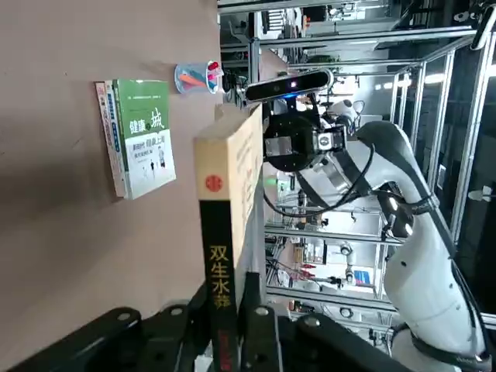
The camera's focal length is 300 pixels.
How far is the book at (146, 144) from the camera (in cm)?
63.8
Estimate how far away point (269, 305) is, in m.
0.12
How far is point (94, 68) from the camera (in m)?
0.55
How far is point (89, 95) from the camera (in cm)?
54.8
